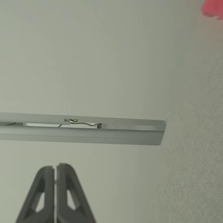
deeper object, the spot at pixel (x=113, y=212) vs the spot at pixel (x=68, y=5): the spot at pixel (x=113, y=212)
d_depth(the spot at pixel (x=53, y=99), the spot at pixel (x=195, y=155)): 39.7 cm
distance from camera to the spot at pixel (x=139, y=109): 75.0 cm
